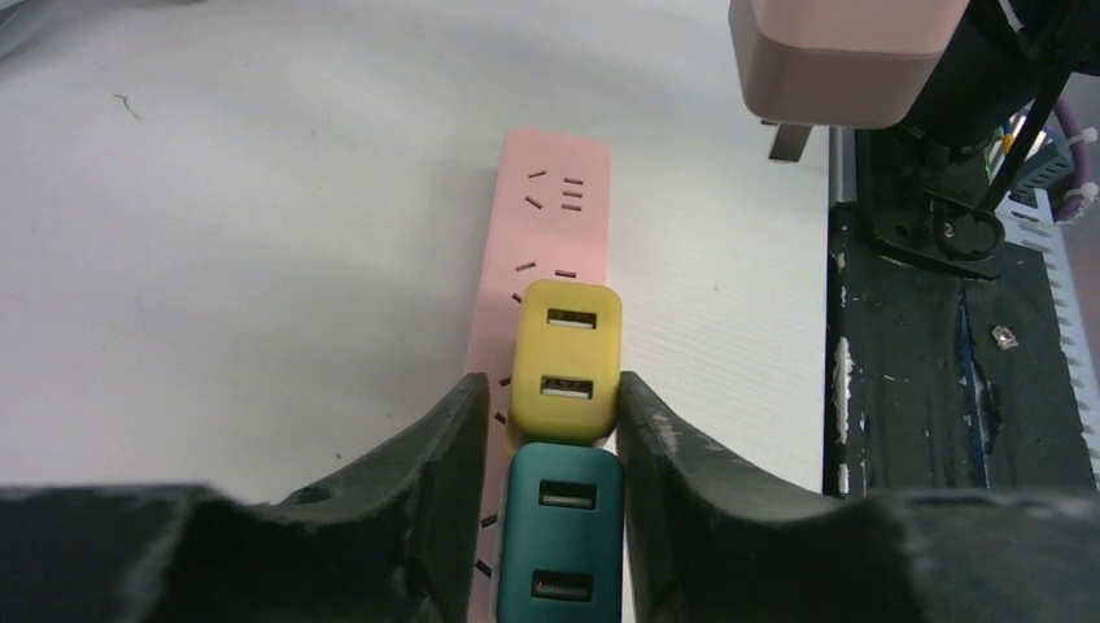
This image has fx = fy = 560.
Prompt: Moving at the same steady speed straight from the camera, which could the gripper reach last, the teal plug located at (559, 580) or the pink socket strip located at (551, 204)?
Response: The pink socket strip.

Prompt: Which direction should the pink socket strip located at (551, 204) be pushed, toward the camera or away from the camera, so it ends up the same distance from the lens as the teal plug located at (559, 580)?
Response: Toward the camera.

